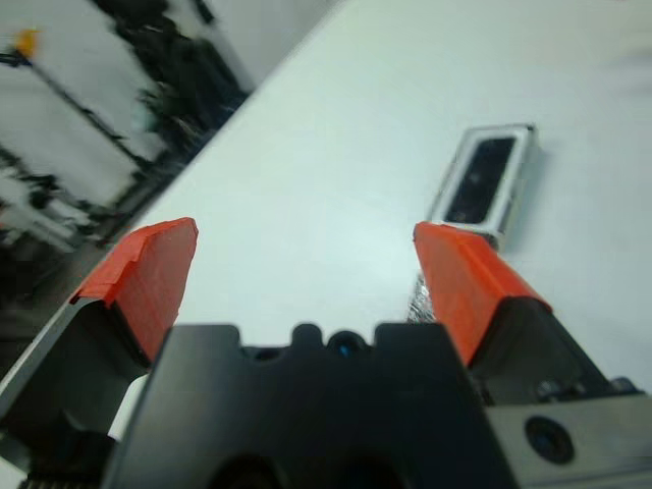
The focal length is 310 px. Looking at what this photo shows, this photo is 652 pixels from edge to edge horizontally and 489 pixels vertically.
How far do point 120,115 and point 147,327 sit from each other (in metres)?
2.79

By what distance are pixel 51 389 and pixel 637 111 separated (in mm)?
348

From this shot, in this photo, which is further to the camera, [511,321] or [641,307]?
[641,307]

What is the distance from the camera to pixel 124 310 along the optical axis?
7.7 cm

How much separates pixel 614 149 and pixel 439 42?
30.6 centimetres

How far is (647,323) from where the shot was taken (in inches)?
5.62

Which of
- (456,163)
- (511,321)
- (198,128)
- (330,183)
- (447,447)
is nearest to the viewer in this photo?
(447,447)

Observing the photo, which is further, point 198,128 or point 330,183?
point 198,128

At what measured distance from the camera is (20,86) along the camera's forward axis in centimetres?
187.0

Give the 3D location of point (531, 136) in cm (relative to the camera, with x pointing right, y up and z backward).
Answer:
(15.9, 8.6, -21.7)

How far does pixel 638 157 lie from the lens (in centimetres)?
19.0

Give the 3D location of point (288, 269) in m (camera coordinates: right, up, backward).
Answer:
(-0.018, -0.012, -0.296)

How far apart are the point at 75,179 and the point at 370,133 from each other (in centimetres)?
260.0

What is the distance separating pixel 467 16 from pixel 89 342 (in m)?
0.56

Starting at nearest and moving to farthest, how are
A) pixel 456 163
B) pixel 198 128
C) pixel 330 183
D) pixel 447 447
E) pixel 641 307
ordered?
pixel 447 447 < pixel 641 307 < pixel 456 163 < pixel 330 183 < pixel 198 128

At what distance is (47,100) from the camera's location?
1.98 meters

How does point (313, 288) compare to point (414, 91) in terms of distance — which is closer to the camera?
point (313, 288)

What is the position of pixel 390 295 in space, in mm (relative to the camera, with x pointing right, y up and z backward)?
(61, -28, -224)

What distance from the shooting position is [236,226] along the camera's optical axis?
0.39 m

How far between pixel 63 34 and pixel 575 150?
2.83 m

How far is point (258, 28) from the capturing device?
2.33 m

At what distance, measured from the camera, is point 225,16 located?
217.9 centimetres

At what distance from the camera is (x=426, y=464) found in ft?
0.13
